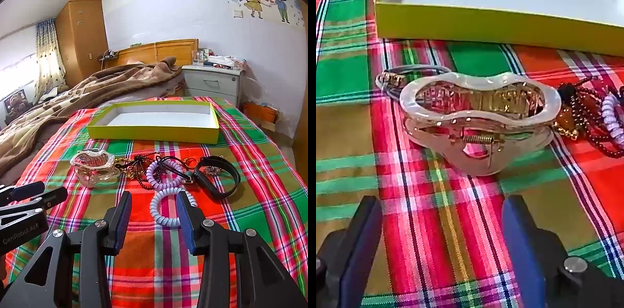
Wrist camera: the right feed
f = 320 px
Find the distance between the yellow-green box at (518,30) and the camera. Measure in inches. About 9.6 inches
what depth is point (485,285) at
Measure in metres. About 0.144 metres
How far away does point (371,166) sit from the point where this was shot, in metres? About 0.176 metres
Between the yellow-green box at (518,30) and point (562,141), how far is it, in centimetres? About 10.4 centimetres
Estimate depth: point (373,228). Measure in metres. About 0.105 metres
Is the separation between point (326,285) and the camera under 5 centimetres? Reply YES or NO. NO
